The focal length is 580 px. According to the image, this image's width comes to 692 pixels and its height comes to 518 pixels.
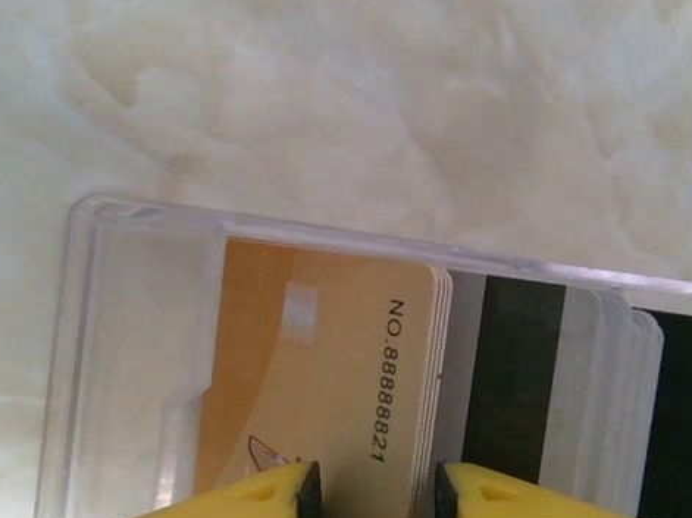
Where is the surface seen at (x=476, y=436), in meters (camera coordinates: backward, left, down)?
(-0.089, -0.021, 0.028)

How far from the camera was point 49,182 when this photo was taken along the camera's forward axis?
0.11m

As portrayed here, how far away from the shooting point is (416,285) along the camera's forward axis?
3.25 inches

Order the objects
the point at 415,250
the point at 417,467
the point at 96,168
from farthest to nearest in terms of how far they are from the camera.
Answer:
the point at 415,250, the point at 96,168, the point at 417,467

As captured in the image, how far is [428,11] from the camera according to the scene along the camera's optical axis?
0.14 metres

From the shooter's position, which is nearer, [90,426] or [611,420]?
[611,420]

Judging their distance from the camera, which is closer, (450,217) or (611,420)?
(611,420)

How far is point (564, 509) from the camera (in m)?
0.07

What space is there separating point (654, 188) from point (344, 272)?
0.14 metres

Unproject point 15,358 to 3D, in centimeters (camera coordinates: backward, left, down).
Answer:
(-11.1, 6.2, 1.9)

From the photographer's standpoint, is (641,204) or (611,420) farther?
(641,204)

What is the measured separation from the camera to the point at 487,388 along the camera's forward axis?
3.54 inches

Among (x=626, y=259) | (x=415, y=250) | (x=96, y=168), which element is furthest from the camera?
(x=626, y=259)

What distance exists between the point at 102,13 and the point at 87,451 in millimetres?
86

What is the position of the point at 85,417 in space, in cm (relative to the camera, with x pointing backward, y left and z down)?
(-11.7, 5.2, 3.2)

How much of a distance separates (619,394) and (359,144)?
79 millimetres

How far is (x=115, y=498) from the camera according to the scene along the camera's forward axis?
12.0 centimetres

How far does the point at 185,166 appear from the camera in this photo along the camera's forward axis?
122 mm

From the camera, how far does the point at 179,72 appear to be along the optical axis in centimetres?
12.0

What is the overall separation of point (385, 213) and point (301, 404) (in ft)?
0.19

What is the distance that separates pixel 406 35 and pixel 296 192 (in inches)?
1.88

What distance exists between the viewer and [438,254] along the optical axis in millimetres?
147

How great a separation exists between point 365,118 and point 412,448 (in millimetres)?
83
